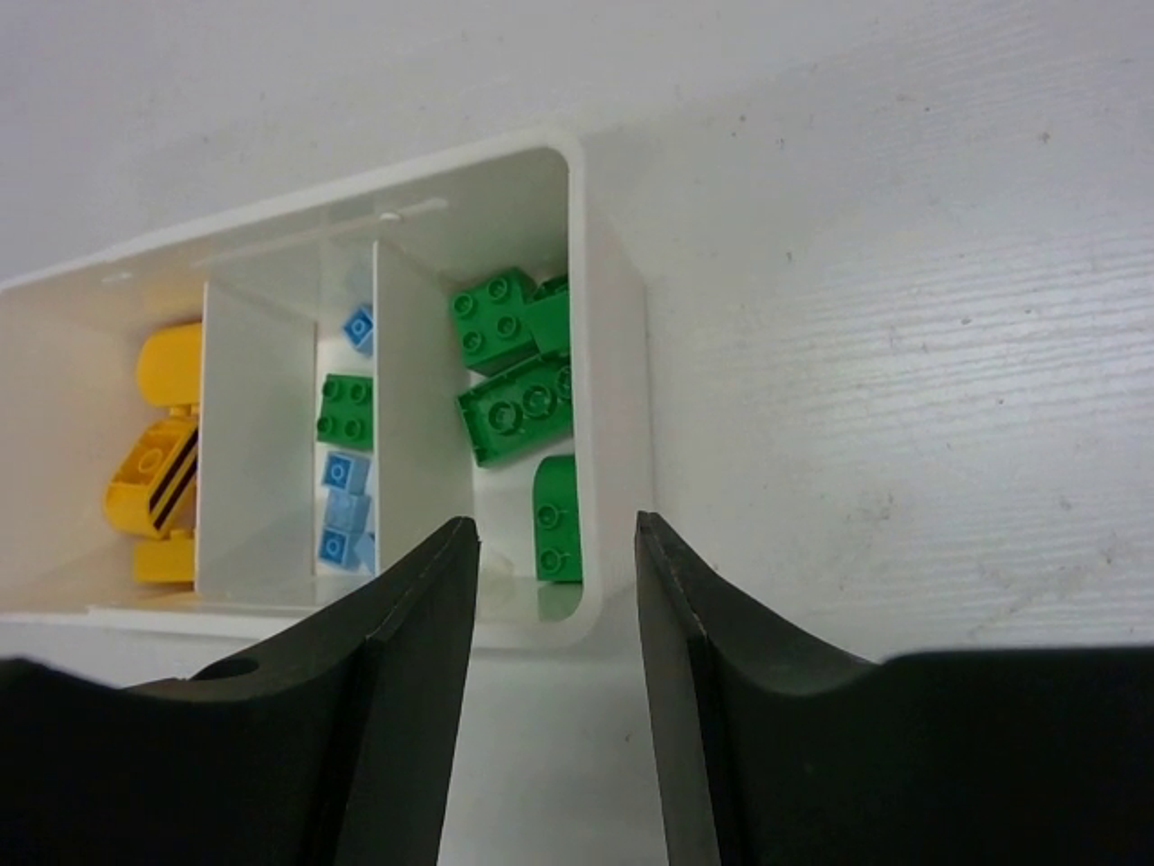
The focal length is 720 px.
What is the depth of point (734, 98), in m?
0.271
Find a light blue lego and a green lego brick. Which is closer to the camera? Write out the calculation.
Light blue lego: pixel (347, 469), depth ≈ 31.1 cm
Green lego brick: pixel (518, 410), depth ≈ 27.8 cm
Compare the depths: 27.8 < 31.1
Closer to the camera: green lego brick
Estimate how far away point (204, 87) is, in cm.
39.8
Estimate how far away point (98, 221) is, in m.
0.425
